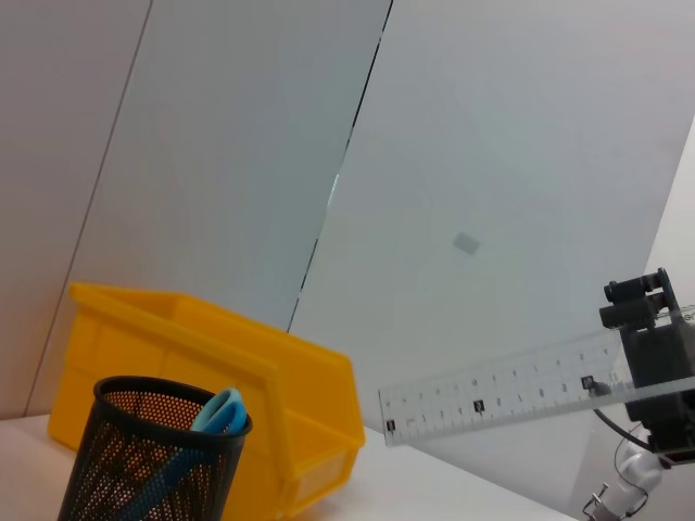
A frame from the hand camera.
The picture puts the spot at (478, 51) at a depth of 85.3 cm.
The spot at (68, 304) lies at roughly 55.1 cm from the camera.
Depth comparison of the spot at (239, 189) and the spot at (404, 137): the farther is the spot at (404, 137).
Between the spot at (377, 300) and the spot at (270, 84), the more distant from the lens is the spot at (377, 300).
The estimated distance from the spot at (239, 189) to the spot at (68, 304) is 22.9 cm.
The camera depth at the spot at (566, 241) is 80.1 cm.
